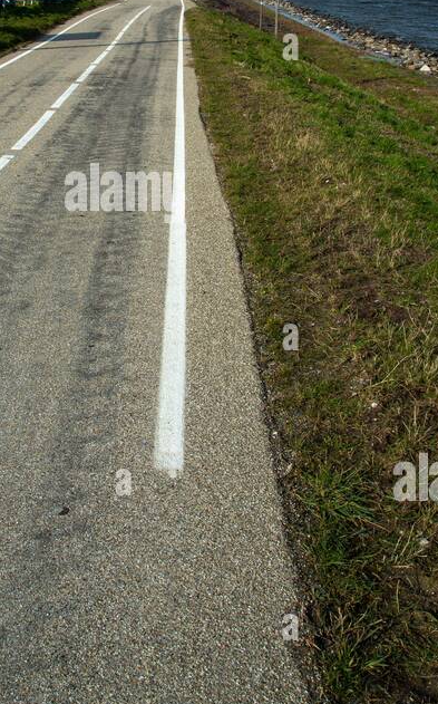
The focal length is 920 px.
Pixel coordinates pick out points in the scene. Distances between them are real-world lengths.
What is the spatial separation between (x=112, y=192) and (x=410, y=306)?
4.45 m

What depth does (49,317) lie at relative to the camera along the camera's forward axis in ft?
21.6

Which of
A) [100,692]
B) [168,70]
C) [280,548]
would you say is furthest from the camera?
[168,70]

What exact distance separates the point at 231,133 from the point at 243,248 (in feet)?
19.8

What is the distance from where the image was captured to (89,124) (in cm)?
1438

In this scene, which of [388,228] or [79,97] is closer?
[388,228]

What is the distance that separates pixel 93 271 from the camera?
25.0 feet

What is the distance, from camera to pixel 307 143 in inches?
491

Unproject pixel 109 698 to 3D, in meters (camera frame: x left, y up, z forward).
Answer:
(0.38, -1.16, 3.26)

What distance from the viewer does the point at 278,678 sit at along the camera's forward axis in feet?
11.3

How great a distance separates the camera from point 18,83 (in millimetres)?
18795

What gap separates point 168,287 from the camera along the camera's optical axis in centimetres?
731

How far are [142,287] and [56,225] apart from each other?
2.00 m

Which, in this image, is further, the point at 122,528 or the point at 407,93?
the point at 407,93

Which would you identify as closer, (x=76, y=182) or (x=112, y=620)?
(x=112, y=620)

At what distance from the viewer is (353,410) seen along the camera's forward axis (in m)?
5.46

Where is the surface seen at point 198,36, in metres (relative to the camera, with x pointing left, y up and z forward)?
(0.64, 10.67, 30.41)

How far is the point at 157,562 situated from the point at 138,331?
2657 millimetres

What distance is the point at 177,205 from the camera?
9890 millimetres

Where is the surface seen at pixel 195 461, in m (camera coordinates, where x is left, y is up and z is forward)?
(0.13, -0.54, 4.78)

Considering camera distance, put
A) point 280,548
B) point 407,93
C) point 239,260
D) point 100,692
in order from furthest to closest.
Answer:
point 407,93, point 239,260, point 280,548, point 100,692

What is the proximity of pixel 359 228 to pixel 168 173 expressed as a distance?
329 centimetres

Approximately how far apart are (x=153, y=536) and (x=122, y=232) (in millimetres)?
5102
